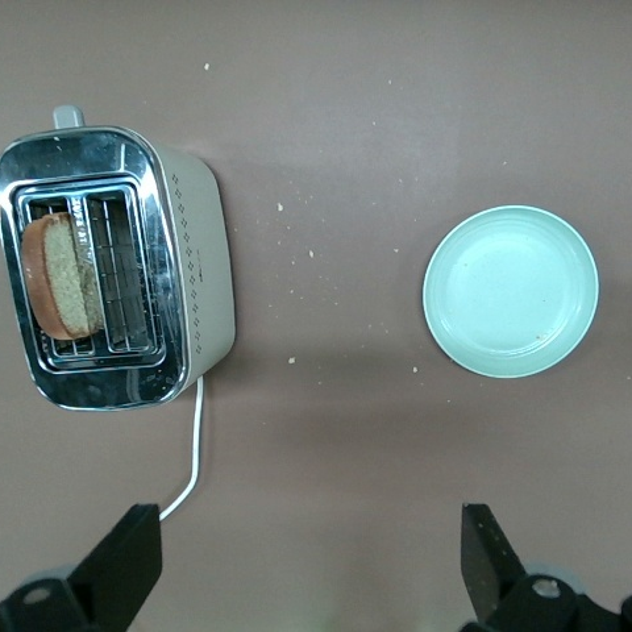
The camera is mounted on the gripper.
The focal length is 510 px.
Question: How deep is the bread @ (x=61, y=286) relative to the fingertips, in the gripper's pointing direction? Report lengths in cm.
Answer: Estimated 25.4cm.

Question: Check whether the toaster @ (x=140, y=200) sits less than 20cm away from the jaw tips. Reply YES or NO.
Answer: NO

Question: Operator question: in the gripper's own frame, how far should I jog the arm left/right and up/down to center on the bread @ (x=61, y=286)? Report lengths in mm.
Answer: It's 221mm left and 69mm up in the gripper's frame.

